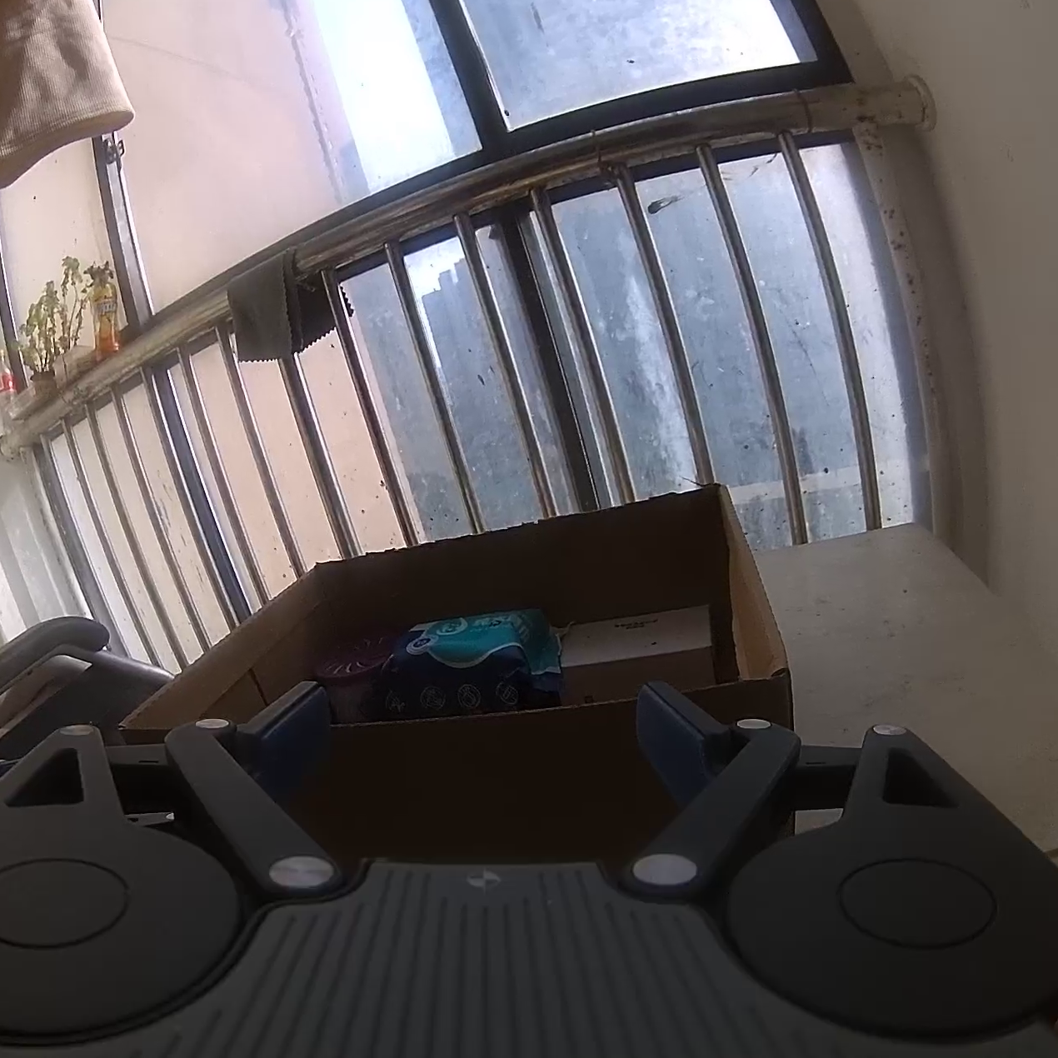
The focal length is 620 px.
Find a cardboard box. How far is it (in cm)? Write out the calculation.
Location: (611, 657)
Endpoints: (561, 665), (711, 645)
Size in the image = sqrt((711 - 561)^2 + (665 - 645)^2) = 151 px
True size: about 9.0 cm
Depth = focal length * true size / size in the image = 620 * 9.0 / 151 = 37.0 cm
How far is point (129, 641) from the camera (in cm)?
141.9
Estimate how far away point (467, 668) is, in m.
0.37
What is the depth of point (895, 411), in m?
0.77
